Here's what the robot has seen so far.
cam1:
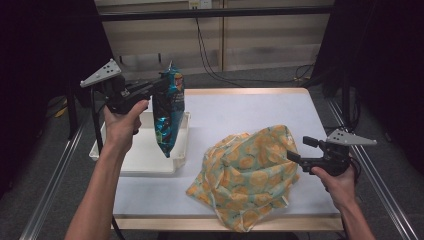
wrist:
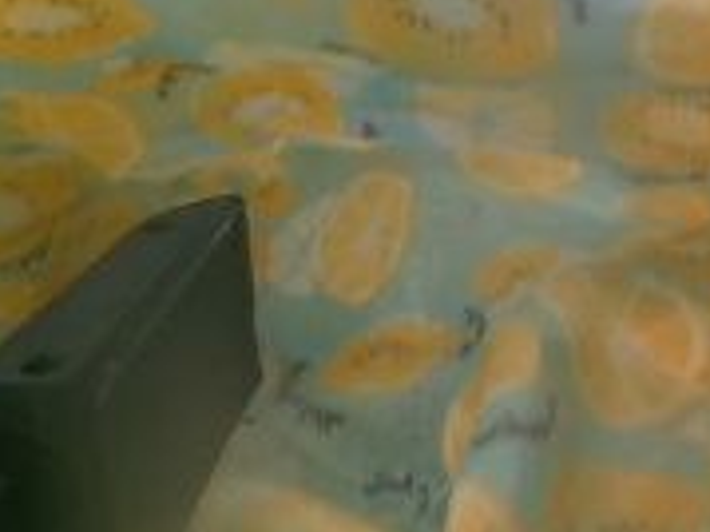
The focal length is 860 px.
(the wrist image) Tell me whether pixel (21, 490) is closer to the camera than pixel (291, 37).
Yes

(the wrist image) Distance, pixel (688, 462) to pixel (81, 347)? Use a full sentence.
Pixel (688, 462) and pixel (81, 347) sit about 9.2 centimetres from each other.

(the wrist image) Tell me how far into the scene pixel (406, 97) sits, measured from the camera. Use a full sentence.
The range from the camera to pixel (406, 97) is 24.6 centimetres.

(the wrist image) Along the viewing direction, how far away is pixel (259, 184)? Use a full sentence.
The distance from the camera to pixel (259, 184) is 27.1 centimetres.

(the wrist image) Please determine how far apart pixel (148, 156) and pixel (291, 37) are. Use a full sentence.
The distance from pixel (148, 156) to pixel (291, 37) is 6.1 centimetres.

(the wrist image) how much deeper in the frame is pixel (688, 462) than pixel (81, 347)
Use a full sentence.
Seen from the camera, pixel (688, 462) lies further off than pixel (81, 347) by about 5.3 centimetres.

